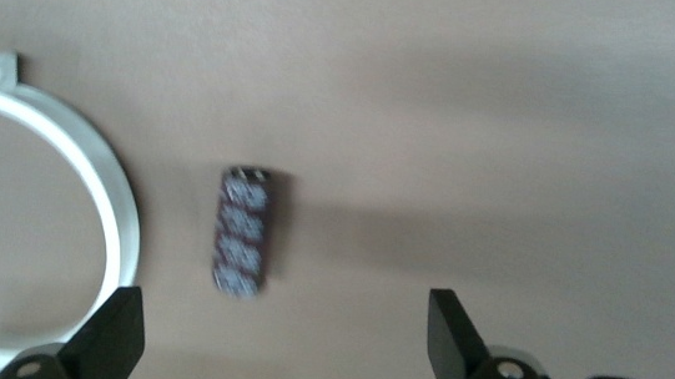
[request] Side of the dark brown cylindrical capacitor at (x=246, y=187) with respect to the end effector: left or right? Reply in plain English.
[reply] Compared with the jaws, the dark brown cylindrical capacitor at (x=246, y=187) is off to the left.
[request] Measured only along the gripper's pointing direction, how far away from the fingertips is the dark brown cylindrical capacitor at (x=246, y=187) (inches)? Reply in plain English.
[reply] Ignoring sideways offset, the dark brown cylindrical capacitor at (x=246, y=187) is ahead of the fingertips along the approach axis by 2.9 in.
